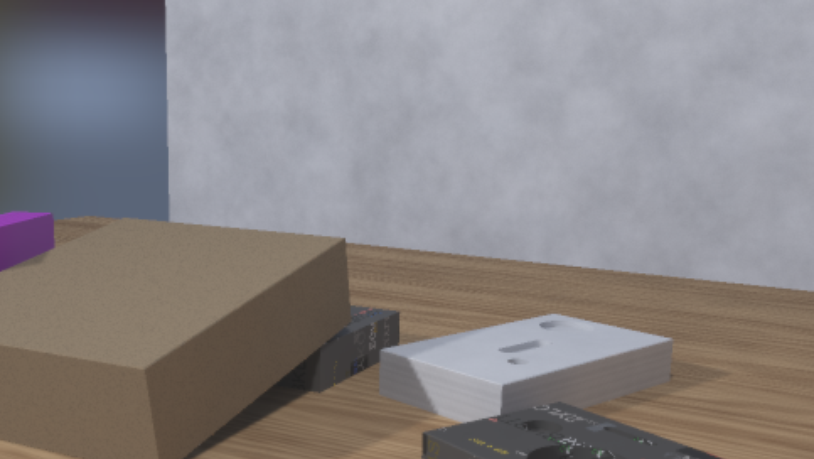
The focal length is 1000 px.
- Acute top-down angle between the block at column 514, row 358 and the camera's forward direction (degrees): 45
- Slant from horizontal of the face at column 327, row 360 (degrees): 90
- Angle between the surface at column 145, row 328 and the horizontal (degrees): 11
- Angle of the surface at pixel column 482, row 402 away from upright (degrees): 0
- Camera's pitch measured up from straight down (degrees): 83
